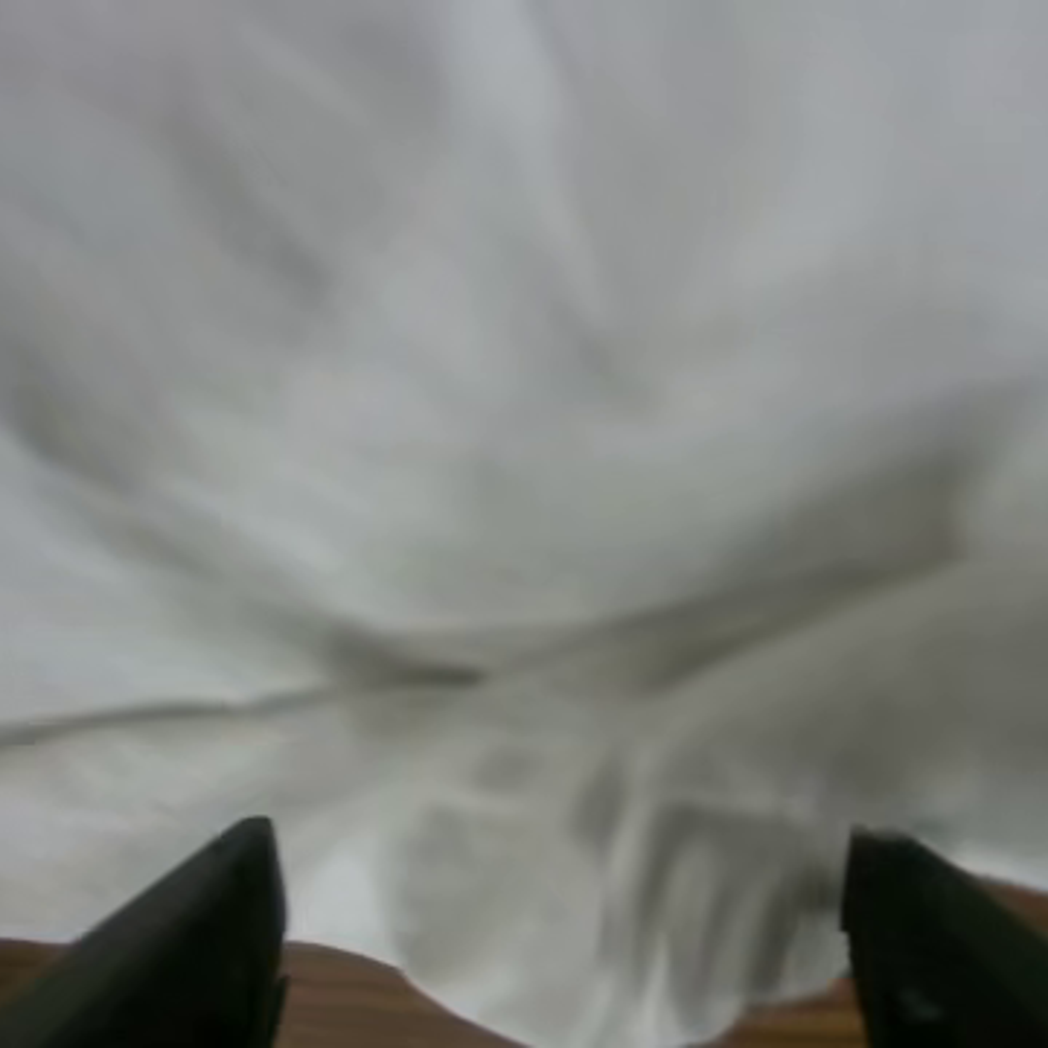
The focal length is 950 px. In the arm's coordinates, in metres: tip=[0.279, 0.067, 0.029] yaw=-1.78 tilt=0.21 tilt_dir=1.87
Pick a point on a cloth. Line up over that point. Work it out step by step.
Cloth: at (583, 449)
Spot straight below the gripper: (638, 633)
Error right in the image ≈ -0.008 m
Error up in the image ≈ 0.027 m
Image right, in the arm's axes = (cos(yaw), sin(yaw)) = (cos(-1.78), sin(-1.78)) = (-0.208, -0.978)
Image up, in the arm's axes = (-sin(yaw), cos(yaw)) = (0.978, -0.208)
Move = error right × image right + error up × image up = -0.008 × (-0.208, -0.978) + 0.027 × (0.978, -0.208) = (0.028, 0.002) m
New position = tip + move = (0.279, 0.067) + (0.028, 0.002) = (0.307, 0.069) m
Distance to move = √(0.028² + 0.002²) = 0.028 m
Lined up already (within 0.02 m)? 0.028 ≥ 0.02, so no
